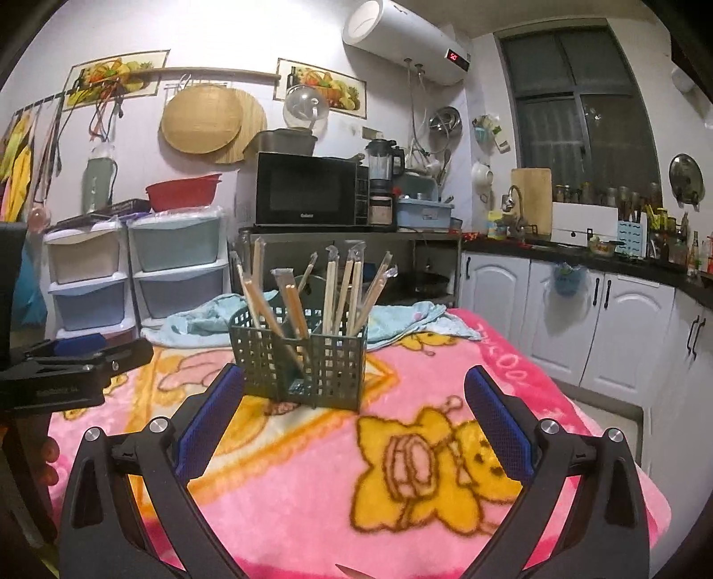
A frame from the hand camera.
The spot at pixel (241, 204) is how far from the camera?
Depth: 98.0 cm.
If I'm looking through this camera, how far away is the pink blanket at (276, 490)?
Depth: 19.8 cm.
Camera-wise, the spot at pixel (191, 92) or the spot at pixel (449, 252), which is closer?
the spot at pixel (191, 92)
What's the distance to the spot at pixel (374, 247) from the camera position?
Approximately 160.0 cm.
